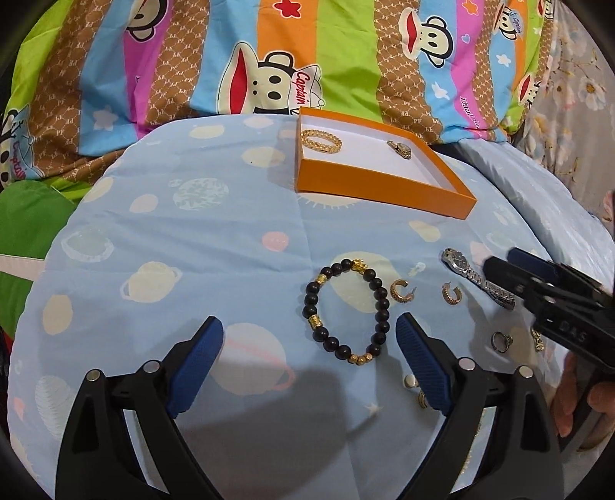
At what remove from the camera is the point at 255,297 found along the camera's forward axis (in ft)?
0.455

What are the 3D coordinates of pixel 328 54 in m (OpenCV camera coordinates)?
(0.045, -0.416, 0.376)

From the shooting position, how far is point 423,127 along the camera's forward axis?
435 millimetres

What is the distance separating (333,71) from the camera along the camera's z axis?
0.393 metres

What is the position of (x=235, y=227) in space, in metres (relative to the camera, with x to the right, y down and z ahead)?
(-0.055, -0.017, 0.173)

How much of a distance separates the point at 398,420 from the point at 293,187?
0.668 feet

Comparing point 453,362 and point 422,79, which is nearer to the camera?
point 453,362

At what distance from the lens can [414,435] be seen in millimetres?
91

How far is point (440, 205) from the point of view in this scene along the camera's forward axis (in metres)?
0.226

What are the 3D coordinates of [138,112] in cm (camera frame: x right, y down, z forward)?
(-36.0, -29.2, 34.2)

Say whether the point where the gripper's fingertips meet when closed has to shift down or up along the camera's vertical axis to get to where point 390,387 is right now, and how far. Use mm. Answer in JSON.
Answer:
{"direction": "down", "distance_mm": 43}

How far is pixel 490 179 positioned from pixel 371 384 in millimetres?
506

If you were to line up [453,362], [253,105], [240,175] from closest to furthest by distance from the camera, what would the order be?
[453,362] < [240,175] < [253,105]

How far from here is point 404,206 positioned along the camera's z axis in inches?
8.93

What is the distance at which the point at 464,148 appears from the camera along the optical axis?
0.433 m

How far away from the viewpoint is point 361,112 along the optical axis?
44.9 cm

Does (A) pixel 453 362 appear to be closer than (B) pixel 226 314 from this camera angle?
Yes

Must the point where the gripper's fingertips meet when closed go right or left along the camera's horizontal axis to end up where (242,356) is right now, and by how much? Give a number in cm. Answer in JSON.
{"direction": "left", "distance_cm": 3.4}

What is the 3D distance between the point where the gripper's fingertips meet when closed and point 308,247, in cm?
5.5

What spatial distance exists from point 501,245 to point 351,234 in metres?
0.216

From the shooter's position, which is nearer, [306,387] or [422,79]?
[306,387]

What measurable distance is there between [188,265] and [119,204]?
0.114m

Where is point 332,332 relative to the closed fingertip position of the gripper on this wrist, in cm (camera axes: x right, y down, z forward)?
(1.5, 1.3, 0.0)

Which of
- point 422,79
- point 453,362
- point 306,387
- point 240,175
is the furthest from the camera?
point 422,79

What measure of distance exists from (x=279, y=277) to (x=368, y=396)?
0.299ft

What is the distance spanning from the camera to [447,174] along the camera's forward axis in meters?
0.275

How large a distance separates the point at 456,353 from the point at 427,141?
492 millimetres
